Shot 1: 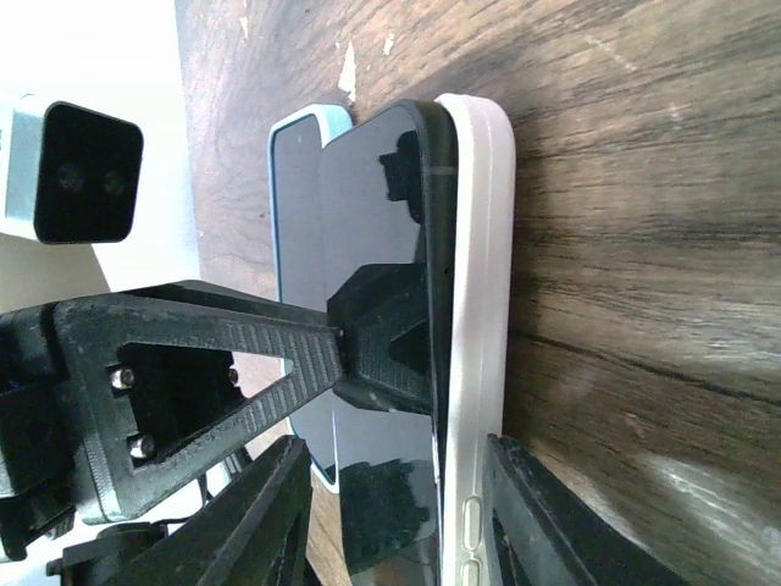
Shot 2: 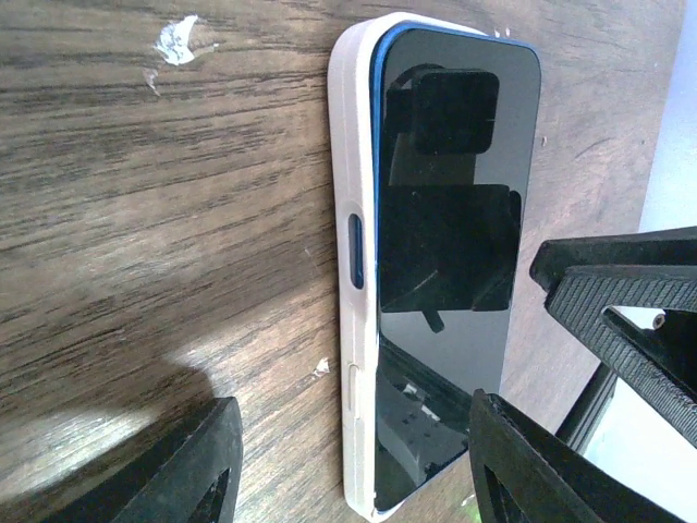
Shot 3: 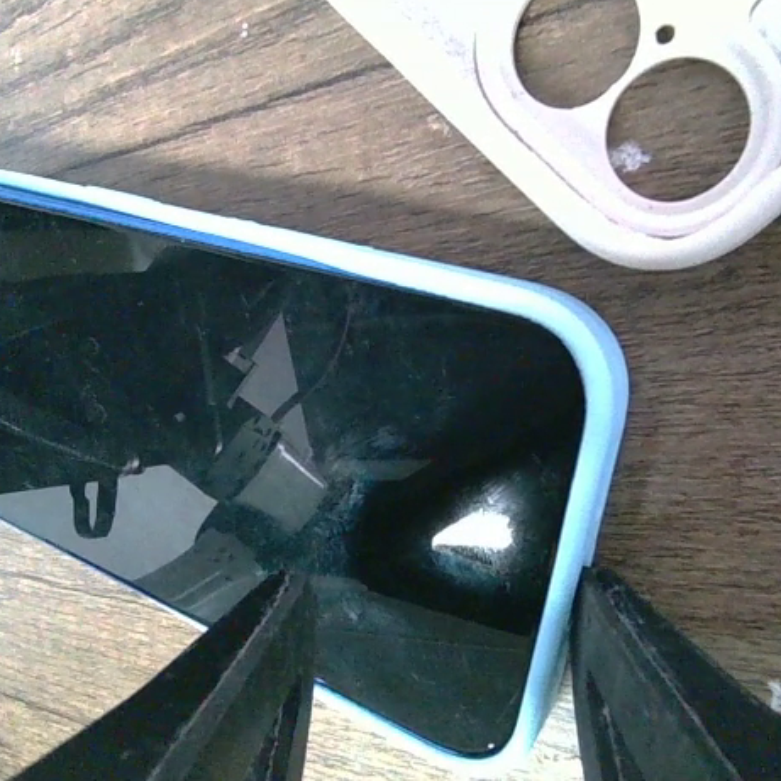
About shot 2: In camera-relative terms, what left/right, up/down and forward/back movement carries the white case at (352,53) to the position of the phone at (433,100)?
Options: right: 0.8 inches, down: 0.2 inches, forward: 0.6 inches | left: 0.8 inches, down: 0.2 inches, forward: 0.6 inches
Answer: right: 0.8 inches, down: 0.2 inches, forward: 0.6 inches
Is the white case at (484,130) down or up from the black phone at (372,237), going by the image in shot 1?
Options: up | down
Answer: up
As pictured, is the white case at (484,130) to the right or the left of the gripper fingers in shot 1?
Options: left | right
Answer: right
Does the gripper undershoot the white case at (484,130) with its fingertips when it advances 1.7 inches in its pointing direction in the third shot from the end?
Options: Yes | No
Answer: No
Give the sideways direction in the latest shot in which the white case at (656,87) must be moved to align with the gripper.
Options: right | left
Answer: left
